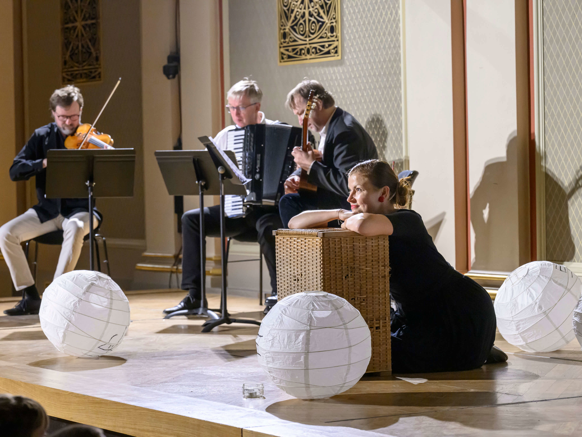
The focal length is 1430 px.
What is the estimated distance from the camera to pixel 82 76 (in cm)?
1433

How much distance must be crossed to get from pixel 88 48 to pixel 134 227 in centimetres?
190

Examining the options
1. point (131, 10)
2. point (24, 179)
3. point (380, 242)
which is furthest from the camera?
point (131, 10)

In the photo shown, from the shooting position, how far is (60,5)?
14.6 metres

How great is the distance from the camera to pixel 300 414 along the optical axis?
4.37 metres

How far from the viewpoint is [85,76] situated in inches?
562

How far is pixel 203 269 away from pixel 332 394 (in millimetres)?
3724

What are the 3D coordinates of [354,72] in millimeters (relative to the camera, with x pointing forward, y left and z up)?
(10271, -459, 1051)

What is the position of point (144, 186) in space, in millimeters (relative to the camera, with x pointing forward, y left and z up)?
(13019, 1336, 290)

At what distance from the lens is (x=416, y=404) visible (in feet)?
15.1

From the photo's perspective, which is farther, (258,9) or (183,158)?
(258,9)

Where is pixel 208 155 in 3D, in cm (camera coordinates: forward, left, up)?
(780, 45, 34)

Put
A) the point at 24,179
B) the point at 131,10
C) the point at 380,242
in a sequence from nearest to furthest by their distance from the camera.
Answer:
the point at 380,242 → the point at 24,179 → the point at 131,10

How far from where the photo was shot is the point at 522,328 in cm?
595

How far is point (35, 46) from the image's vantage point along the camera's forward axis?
590 inches

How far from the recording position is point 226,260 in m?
8.15

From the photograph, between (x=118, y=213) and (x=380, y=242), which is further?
(x=118, y=213)

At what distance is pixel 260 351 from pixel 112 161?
13.3 feet

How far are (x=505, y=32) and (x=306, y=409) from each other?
14.8 ft

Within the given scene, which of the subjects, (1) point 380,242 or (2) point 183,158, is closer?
(1) point 380,242

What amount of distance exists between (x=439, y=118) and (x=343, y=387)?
4.75 m

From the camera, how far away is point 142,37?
41.3 ft

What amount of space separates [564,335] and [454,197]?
3.08m
